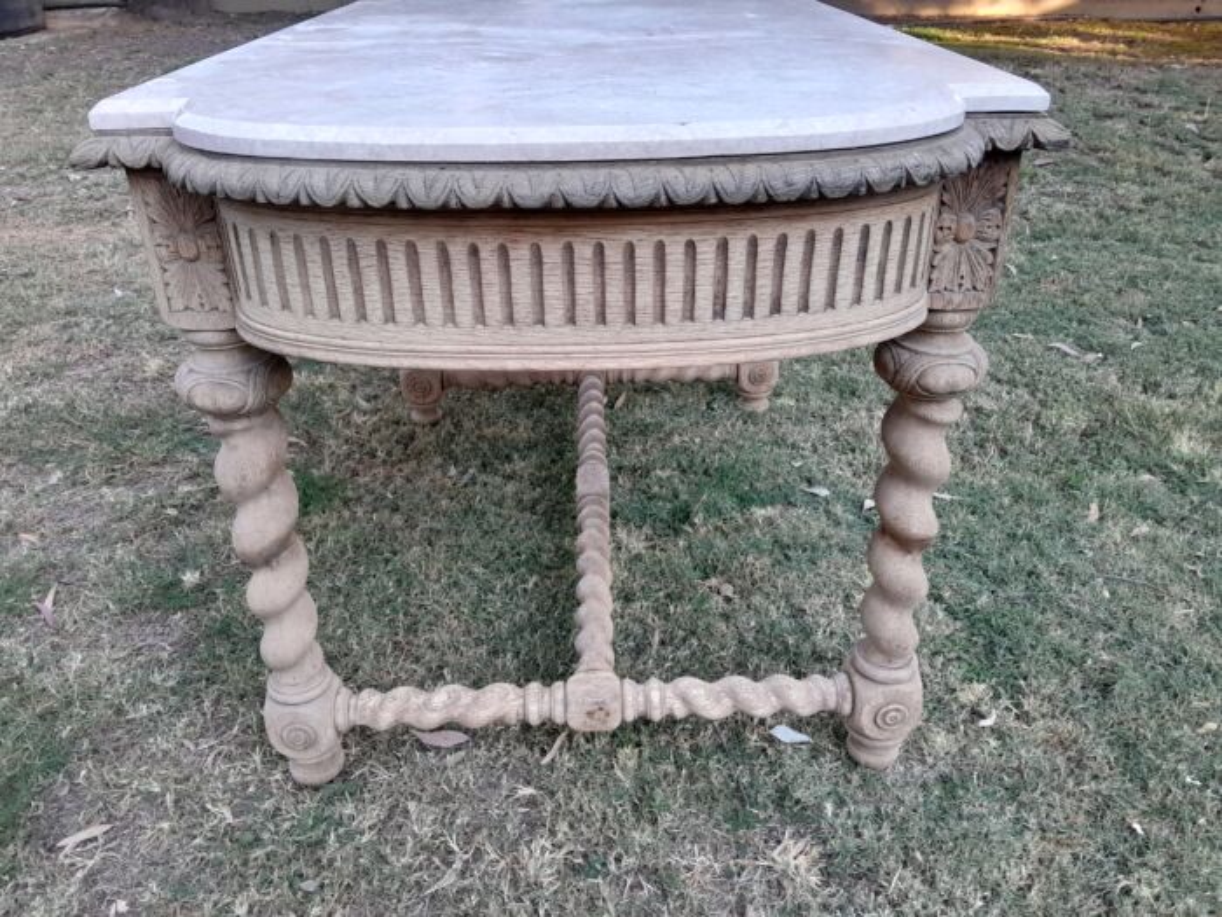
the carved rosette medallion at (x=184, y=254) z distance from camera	4.5 ft
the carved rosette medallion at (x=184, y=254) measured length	0.5 ft
